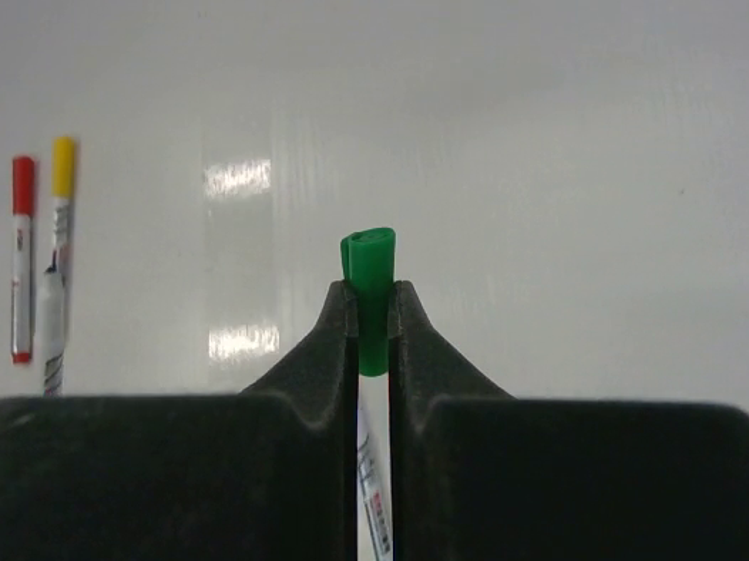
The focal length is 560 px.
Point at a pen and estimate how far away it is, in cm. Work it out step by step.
Position in the image: (23, 164)
Opposite edges: (21, 363), (23, 157)
Size in the image = sqrt((23 - 21)^2 + (363 - 157)^2) = 206 px
True size ≈ 14.1 cm
Distance = focal length * true size / size in the image = 560 * 14.1 / 206 = 38.3 cm
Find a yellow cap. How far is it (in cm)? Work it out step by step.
Position in the image: (64, 145)
Opposite edges: (61, 197), (64, 137)
Size in the image = sqrt((64 - 61)^2 + (197 - 137)^2) = 60 px
True size ≈ 4.1 cm
Distance = focal length * true size / size in the image = 560 * 4.1 / 60 = 38.3 cm
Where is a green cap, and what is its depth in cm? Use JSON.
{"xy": [368, 249], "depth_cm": 13.1}
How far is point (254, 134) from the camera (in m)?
0.349
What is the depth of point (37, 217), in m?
0.384
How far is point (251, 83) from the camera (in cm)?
35.5
